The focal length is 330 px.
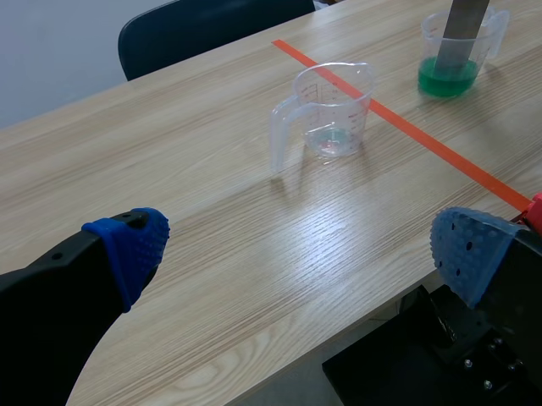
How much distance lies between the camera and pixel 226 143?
467 millimetres

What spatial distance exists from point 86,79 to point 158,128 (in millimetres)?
547

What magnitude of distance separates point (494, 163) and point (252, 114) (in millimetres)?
324

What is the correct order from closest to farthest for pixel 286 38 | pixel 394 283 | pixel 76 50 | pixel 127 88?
1. pixel 394 283
2. pixel 127 88
3. pixel 286 38
4. pixel 76 50

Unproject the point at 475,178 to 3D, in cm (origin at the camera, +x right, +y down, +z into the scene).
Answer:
(22.3, -3.4, 36.6)

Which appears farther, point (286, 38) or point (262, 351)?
point (286, 38)

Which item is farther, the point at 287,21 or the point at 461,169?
the point at 287,21

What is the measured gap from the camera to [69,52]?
0.83m

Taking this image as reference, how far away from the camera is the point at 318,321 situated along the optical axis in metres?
0.29

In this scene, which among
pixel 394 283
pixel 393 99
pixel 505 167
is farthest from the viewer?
pixel 393 99

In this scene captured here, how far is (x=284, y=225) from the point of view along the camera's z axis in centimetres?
36.2

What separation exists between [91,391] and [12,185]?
348mm

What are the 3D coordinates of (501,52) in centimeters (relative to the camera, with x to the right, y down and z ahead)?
(35.8, -24.8, 51.8)

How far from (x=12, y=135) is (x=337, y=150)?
545 mm

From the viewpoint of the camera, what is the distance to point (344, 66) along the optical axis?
1.296ft

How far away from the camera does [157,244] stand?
0.328 ft

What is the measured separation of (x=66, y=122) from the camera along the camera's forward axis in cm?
56.1

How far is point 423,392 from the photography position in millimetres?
433

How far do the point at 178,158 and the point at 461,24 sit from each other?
40.6cm

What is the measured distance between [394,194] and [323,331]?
17.3cm

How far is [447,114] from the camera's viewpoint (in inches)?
17.36

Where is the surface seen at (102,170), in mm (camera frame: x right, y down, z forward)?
(-242, -56, 466)
